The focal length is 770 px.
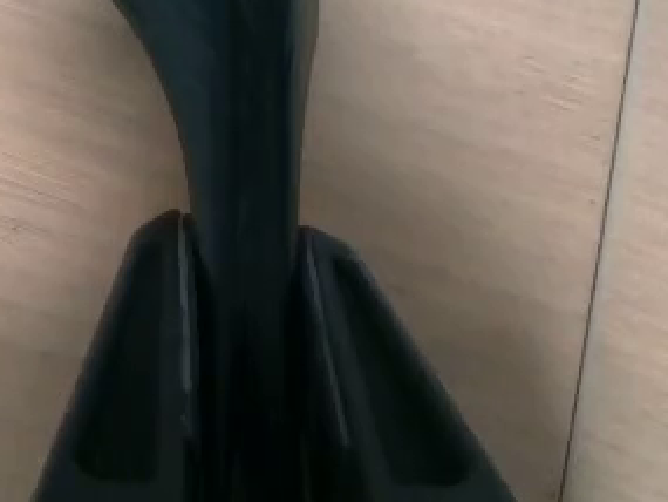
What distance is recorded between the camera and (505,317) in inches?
5.93

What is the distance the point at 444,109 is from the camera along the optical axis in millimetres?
160

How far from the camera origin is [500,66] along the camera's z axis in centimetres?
16.4

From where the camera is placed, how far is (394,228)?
0.152 meters

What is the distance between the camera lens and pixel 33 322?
4.98 inches

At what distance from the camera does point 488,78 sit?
0.534ft

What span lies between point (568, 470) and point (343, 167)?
0.221ft

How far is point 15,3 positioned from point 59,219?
0.047 meters

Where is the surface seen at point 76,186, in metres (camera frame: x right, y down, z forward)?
(-0.048, -0.012, 0.138)

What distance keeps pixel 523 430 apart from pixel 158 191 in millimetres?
77

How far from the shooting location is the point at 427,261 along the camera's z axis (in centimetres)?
15.1

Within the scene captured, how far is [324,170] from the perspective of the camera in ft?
0.498

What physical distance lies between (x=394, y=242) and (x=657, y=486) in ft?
0.201

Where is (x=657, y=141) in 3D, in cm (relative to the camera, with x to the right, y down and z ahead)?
(6.1, -2.1, 16.3)

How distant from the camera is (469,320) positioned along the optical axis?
148 millimetres

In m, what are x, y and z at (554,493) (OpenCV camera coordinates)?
(0.037, 0.042, 0.139)

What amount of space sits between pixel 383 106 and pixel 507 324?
0.048 meters
